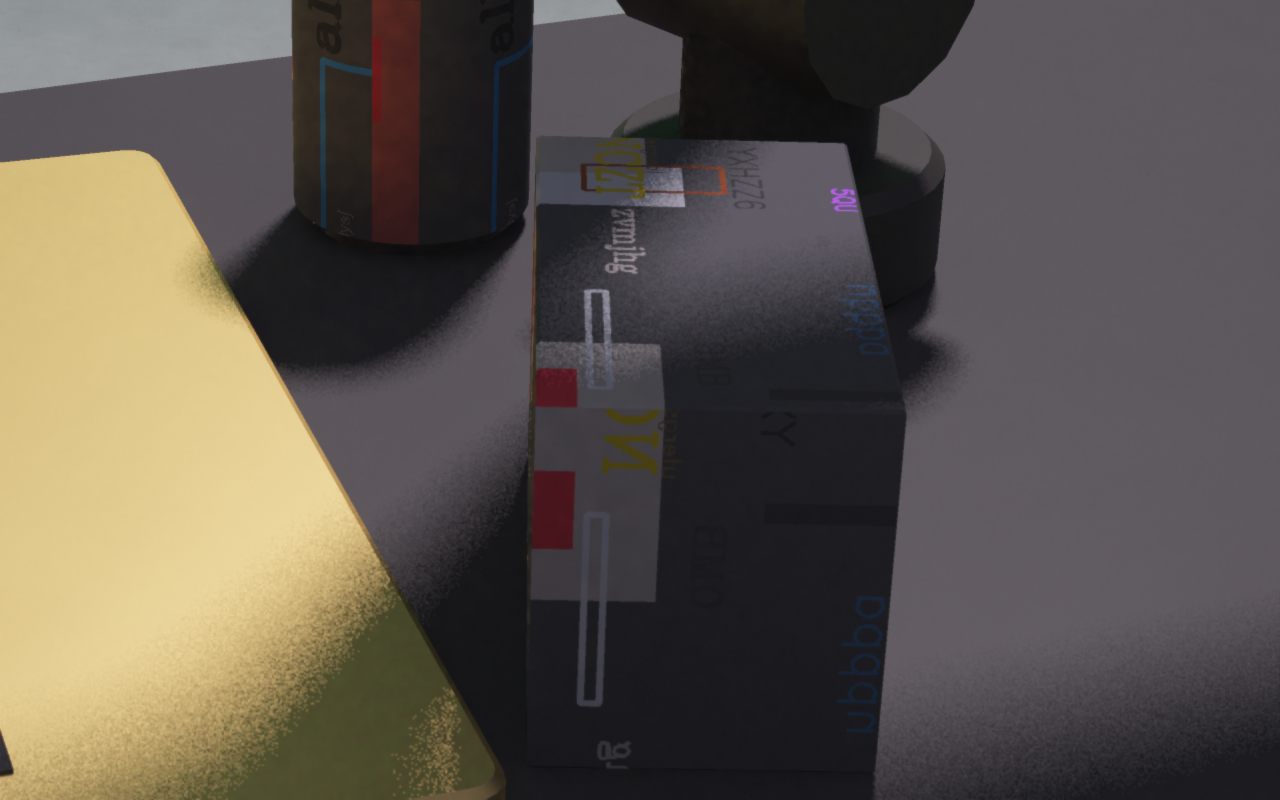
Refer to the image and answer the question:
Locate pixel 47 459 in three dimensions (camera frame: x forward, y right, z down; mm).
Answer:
(711, -134, 13)

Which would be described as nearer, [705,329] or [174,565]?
[705,329]

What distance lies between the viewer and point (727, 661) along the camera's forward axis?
619mm

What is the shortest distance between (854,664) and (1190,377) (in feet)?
0.69

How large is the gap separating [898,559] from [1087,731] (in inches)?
3.00

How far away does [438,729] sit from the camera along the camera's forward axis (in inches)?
24.39

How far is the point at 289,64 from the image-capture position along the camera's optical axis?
0.96 metres

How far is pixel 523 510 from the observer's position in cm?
72.3

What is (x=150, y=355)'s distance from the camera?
75.9cm

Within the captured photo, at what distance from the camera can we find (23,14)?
3.48 metres

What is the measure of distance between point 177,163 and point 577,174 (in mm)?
236

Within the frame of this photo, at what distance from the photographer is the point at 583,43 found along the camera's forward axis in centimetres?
99.0

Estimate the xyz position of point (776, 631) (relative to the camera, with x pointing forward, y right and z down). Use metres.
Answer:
(0.616, 0.027, 0.045)

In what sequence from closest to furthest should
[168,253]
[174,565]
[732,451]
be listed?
[732,451] < [174,565] < [168,253]

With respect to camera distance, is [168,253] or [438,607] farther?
[168,253]

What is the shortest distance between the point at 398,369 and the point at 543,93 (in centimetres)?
19.0

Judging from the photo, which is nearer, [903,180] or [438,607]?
[438,607]

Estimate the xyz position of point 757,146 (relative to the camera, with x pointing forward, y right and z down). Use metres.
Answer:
(0.707, 0.026, -0.057)

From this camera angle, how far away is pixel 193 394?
742 mm

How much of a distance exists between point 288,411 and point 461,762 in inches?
5.95

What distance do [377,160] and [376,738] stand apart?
247 mm

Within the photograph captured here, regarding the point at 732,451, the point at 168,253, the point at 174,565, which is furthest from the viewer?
the point at 168,253

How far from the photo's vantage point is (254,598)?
0.66 meters
